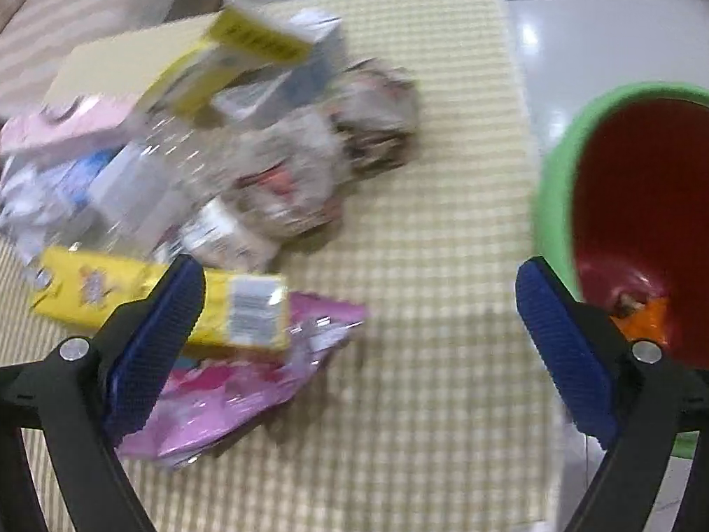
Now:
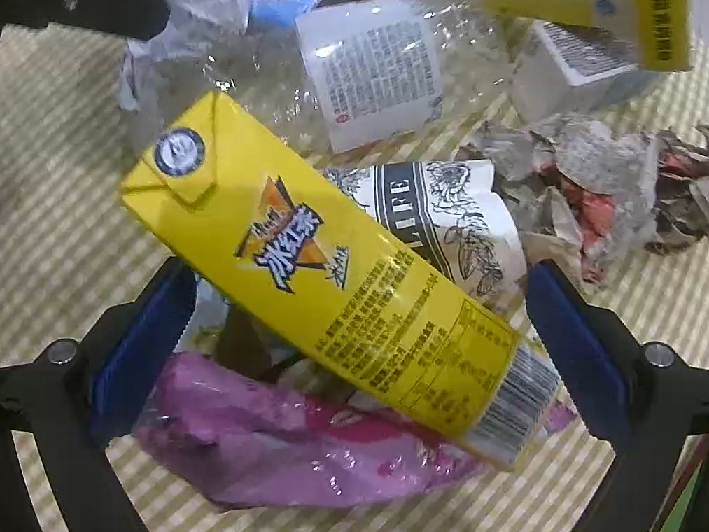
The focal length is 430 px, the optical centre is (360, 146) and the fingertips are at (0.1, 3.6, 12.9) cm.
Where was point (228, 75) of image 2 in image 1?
[78, 242]
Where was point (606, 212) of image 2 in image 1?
[282, 176]
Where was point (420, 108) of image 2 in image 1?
[173, 195]
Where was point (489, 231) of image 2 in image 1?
[222, 233]
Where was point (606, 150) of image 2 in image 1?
[252, 145]
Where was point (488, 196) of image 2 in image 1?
[218, 215]
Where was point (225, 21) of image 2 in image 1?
[59, 216]
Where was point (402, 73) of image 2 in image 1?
[149, 183]
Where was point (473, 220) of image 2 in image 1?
[212, 233]
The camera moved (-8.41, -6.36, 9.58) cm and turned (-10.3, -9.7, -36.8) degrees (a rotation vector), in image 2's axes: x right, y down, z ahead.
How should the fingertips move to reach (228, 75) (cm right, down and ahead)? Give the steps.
In image 1: (78, 242)
Lens distortion: too large to triangulate
Depth ≈ 17.7 cm
Right of the camera ≈ -5.7 cm
Down from the camera ≈ -3.1 cm
From the fingertips = (right, down, depth) - fingertips = (-5.7, -3.1, 17.7) - (0.1, 3.6, 12.9) = (-5.8, -6.7, 4.8) cm
Between the fingers? no
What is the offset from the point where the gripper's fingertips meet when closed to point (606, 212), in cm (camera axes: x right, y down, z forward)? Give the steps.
In image 1: (282, 176)
Lens distortion: too large to triangulate
Depth ≈ 13.8 cm
Right of the camera ≈ 9.0 cm
Down from the camera ≈ 2.4 cm
From the fingertips = (right, down, depth) - fingertips = (9.0, 2.4, 13.8) - (0.1, 3.6, 12.9) = (8.9, -1.2, 0.9) cm
Between the fingers? no
